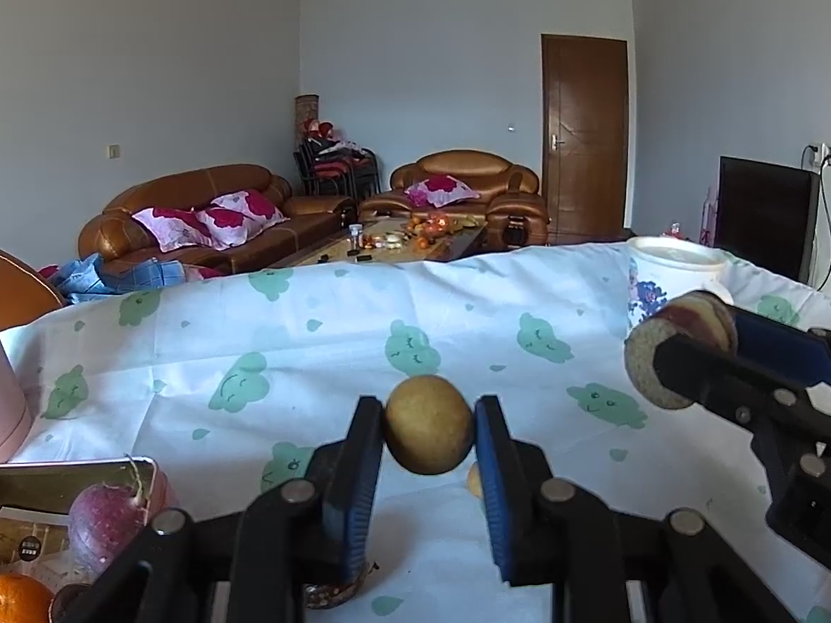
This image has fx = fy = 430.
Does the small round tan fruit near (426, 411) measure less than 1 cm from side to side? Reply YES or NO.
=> NO
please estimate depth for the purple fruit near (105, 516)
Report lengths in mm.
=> 128 mm
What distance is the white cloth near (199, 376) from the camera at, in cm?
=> 31.7 cm
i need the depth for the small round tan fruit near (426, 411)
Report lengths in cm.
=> 10.8 cm
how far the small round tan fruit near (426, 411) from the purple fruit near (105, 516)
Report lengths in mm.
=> 153 mm
